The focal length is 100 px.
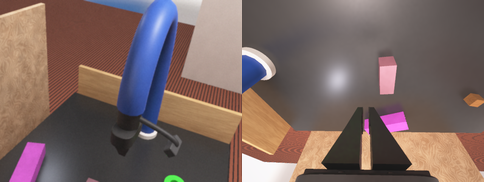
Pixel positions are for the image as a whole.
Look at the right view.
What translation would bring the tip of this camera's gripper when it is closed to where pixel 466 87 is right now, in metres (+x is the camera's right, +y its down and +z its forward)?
(0.307, -0.039, 0.169)

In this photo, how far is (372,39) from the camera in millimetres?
233

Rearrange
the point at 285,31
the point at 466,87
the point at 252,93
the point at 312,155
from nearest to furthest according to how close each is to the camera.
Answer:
the point at 285,31 < the point at 466,87 < the point at 252,93 < the point at 312,155

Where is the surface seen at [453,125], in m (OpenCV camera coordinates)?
(0.396, 0.149, 0.447)

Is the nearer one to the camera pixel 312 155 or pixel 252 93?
pixel 252 93

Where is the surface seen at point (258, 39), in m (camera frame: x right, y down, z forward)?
(-0.252, -0.122, 0.246)

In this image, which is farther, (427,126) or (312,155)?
(312,155)

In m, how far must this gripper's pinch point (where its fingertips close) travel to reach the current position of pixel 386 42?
0.18

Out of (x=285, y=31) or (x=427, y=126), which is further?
(x=427, y=126)

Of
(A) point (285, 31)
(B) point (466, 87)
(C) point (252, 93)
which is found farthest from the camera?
(C) point (252, 93)

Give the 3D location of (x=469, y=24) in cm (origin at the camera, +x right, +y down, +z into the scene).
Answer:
(21.3, -13.2, 20.6)

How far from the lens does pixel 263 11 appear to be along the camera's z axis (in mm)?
208

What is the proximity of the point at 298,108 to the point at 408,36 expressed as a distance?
1.490ft

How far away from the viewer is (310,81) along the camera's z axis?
1.064ft

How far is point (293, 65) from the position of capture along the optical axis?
287 mm

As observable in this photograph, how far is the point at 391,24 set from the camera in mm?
212

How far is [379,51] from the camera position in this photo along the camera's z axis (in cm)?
25.0

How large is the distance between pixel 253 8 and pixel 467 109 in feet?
2.19

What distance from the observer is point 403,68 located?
27.7 cm

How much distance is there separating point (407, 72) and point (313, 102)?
34.5 cm

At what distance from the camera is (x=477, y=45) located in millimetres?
231

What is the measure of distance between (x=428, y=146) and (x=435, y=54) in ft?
1.89

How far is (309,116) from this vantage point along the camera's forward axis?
1.511 feet

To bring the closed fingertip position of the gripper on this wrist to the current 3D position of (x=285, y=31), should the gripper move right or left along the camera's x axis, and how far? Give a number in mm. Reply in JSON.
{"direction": "left", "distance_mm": 180}

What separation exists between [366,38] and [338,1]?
8.2 centimetres

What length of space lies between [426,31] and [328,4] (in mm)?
205

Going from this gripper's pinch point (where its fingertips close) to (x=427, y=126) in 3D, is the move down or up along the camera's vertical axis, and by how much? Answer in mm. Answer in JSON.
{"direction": "down", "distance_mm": 135}
